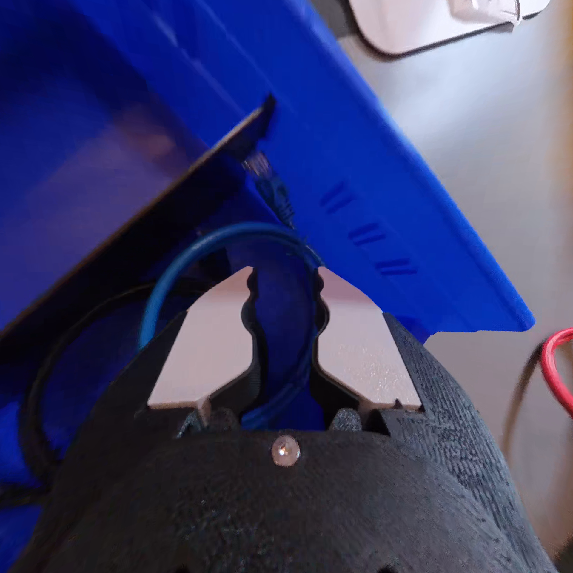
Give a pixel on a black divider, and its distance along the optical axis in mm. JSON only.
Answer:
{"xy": [187, 176], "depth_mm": 89}

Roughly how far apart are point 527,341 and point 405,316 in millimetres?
195

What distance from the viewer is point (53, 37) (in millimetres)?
135

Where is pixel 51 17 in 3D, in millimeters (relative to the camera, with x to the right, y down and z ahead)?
(-132, -151, 135)

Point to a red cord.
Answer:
[548, 366]

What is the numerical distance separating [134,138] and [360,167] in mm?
141

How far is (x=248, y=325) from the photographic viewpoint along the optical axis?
0.105 meters

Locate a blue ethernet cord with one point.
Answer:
(192, 248)

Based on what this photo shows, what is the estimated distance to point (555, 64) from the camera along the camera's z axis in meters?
0.240

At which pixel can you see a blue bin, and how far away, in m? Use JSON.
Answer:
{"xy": [356, 155], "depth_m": 0.090}

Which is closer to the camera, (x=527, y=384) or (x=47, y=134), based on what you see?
(x=47, y=134)

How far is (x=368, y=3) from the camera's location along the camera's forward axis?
18.1 cm

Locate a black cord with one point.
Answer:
(31, 387)

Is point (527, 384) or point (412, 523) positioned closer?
point (412, 523)

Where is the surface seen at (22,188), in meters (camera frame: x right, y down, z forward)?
(-0.147, -0.055, 0.134)

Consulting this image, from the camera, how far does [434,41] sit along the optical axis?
7.76 inches

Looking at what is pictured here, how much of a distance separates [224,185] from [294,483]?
13.0 centimetres

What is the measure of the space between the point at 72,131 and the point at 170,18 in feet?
0.287

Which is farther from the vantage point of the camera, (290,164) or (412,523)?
(290,164)

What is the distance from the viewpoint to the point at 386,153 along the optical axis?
0.271 ft

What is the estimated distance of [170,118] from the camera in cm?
15.3

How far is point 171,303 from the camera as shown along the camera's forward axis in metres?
0.152
